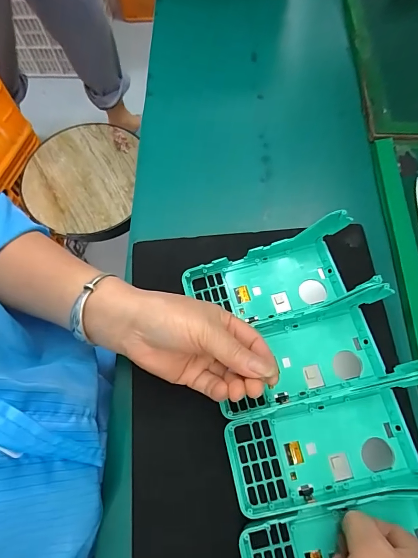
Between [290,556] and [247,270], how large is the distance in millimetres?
245

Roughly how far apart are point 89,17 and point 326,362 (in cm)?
99.3

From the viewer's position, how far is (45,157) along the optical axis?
769mm

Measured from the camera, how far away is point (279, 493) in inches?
11.58

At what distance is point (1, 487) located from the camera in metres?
0.18

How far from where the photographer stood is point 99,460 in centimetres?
23.1

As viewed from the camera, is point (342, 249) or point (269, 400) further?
point (342, 249)

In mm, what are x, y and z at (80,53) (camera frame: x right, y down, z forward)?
(-365, -636, 995)

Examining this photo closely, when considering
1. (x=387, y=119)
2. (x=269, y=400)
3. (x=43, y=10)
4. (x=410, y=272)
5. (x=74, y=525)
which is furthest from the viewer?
(x=43, y=10)

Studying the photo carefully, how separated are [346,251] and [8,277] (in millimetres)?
327

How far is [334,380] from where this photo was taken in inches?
12.77

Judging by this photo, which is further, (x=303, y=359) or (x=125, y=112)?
(x=125, y=112)

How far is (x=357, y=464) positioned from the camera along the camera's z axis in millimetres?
299

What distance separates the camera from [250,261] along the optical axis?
36.7 cm

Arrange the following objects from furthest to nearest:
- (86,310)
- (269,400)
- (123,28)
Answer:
(123,28) > (269,400) > (86,310)

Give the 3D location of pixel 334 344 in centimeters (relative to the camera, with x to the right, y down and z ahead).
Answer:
(12.0, 6.3, 33.5)

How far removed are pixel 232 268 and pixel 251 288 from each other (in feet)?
0.10

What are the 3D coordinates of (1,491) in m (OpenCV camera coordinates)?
(-0.105, 0.108, 0.178)

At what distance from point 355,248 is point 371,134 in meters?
0.15

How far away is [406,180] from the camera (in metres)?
0.40

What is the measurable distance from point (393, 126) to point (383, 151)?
0.128ft

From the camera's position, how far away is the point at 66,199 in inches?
28.60
